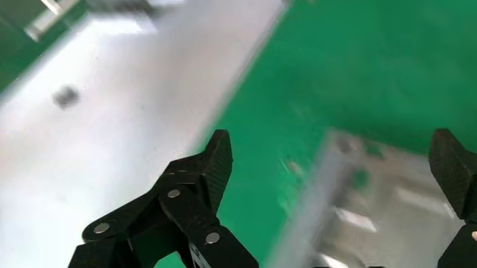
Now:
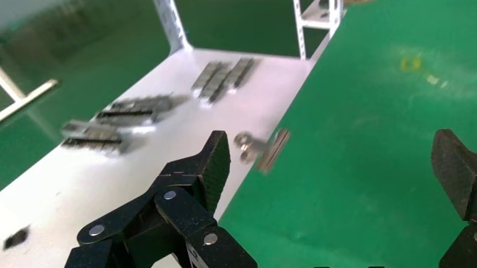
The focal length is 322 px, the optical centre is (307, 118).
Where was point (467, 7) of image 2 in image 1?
out of view
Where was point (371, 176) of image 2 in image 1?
out of view
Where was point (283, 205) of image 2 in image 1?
[336, 29]
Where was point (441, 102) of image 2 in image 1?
out of view
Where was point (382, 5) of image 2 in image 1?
out of view
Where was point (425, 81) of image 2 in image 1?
out of view
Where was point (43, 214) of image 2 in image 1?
[86, 78]
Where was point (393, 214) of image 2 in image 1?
[474, 27]
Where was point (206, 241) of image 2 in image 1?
on the gripper
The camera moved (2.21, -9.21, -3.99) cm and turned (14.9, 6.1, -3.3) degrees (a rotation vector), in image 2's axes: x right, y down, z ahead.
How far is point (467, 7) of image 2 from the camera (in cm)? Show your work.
Same point in image 1: out of view, so can't triangulate
Estimated depth ≈ 64.9 cm
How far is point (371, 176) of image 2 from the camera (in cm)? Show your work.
Same point in image 1: out of view, so can't triangulate
Estimated depth ≈ 35.5 cm
